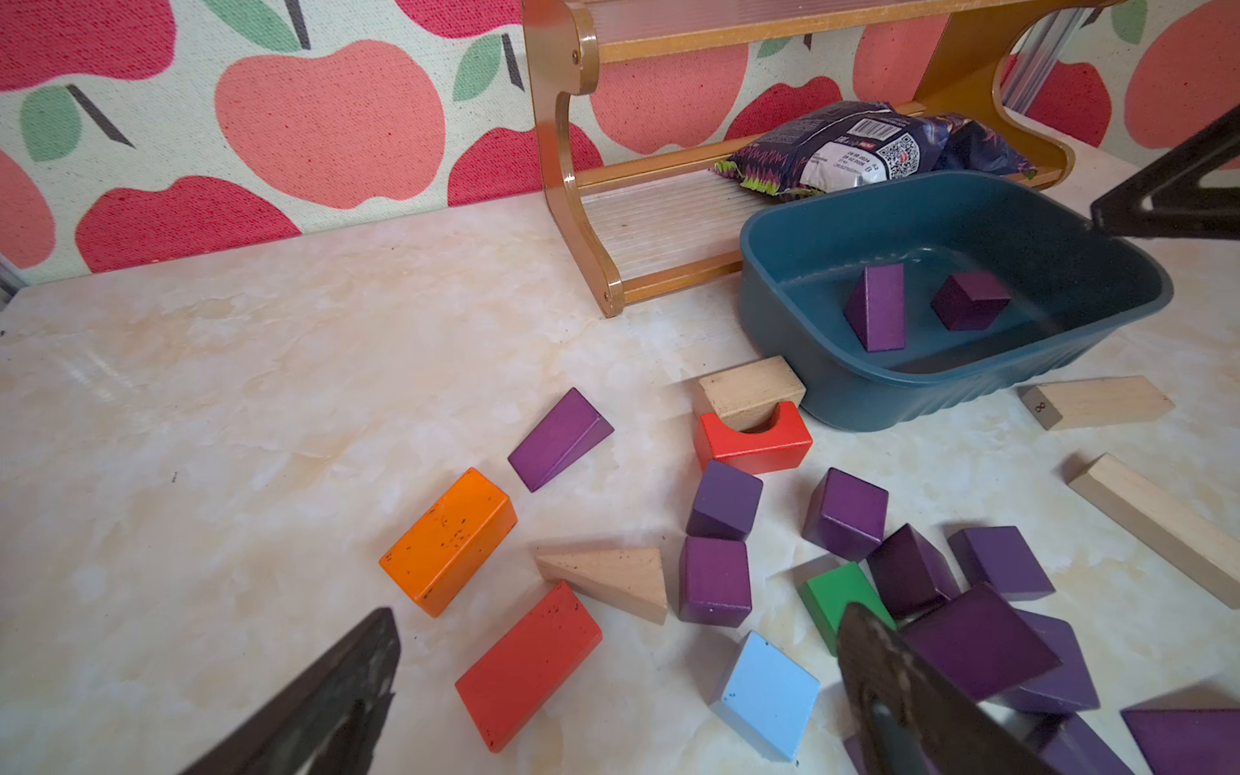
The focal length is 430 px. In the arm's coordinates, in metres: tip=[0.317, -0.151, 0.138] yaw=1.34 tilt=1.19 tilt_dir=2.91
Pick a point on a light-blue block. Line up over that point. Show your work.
Light-blue block: pixel (768, 693)
Going straight down, the gripper lands at: (615, 703)
Offset right in the picture ~ 0.060 m
Offset up in the picture ~ -0.001 m
Picture right, in the arm's axes = (cos(yaw), sin(yaw)) = (cos(1.34), sin(1.34)) = (0.229, 0.973)
Picture up, in the arm's axes = (-sin(yaw), cos(yaw)) = (-0.973, 0.229)
Move = offset right * picture right + offset up * picture up = 0.060 * (0.229, 0.973) + (-0.001) * (-0.973, 0.229) = (0.015, 0.058) m
New position = tip + move = (0.317, -0.151) + (0.015, 0.058) = (0.332, -0.093) m
Length of the move = sqrt(0.015**2 + 0.058**2) = 0.060 m
Lined up to begin with (within 0.02 m)? 0.060 >= 0.02, so no
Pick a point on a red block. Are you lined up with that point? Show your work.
Red block: pixel (530, 664)
Going straight down, the gripper lands at: (615, 703)
Offset right in the picture ~ -0.037 m
Offset up in the picture ~ 0.012 m
Picture right, in the arm's axes = (cos(yaw), sin(yaw)) = (cos(1.34), sin(1.34)) = (0.229, 0.973)
Picture up, in the arm's axes = (-sin(yaw), cos(yaw)) = (-0.973, 0.229)
Move = offset right * picture right + offset up * picture up = -0.037 * (0.229, 0.973) + 0.012 * (-0.973, 0.229) = (-0.020, -0.033) m
New position = tip + move = (0.317, -0.151) + (-0.020, -0.033) = (0.297, -0.184) m
Length of the move = sqrt((-0.020)**2 + (-0.033)**2) = 0.039 m
Lined up (within 0.02 m)? 0.039 >= 0.02, so no
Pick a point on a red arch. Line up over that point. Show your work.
Red arch: pixel (752, 447)
Going straight down, the gripper lands at: (615, 703)
Offset right in the picture ~ 0.077 m
Offset up in the picture ~ 0.105 m
Picture right, in the arm's axes = (cos(yaw), sin(yaw)) = (cos(1.34), sin(1.34)) = (0.229, 0.973)
Picture up, in the arm's axes = (-sin(yaw), cos(yaw)) = (-0.973, 0.229)
Move = offset right * picture right + offset up * picture up = 0.077 * (0.229, 0.973) + 0.105 * (-0.973, 0.229) = (-0.085, 0.099) m
New position = tip + move = (0.317, -0.151) + (-0.085, 0.099) = (0.232, -0.052) m
Length of the move = sqrt((-0.085)**2 + 0.099**2) = 0.130 m
Lined up to begin with (within 0.02 m)? 0.130 >= 0.02, so no
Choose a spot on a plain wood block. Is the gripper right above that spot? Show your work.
Plain wood block: pixel (749, 389)
Going straight down, the gripper lands at: (615, 703)
Offset right in the picture ~ 0.083 m
Offset up in the picture ~ 0.144 m
Picture right, in the arm's axes = (cos(yaw), sin(yaw)) = (cos(1.34), sin(1.34)) = (0.229, 0.973)
Picture up, in the arm's axes = (-sin(yaw), cos(yaw)) = (-0.973, 0.229)
Move = offset right * picture right + offset up * picture up = 0.083 * (0.229, 0.973) + 0.144 * (-0.973, 0.229) = (-0.121, 0.114) m
New position = tip + move = (0.317, -0.151) + (-0.121, 0.114) = (0.196, -0.037) m
Length of the move = sqrt((-0.121)**2 + 0.114**2) = 0.166 m
Lined up (within 0.02 m)? 0.166 >= 0.02, so no
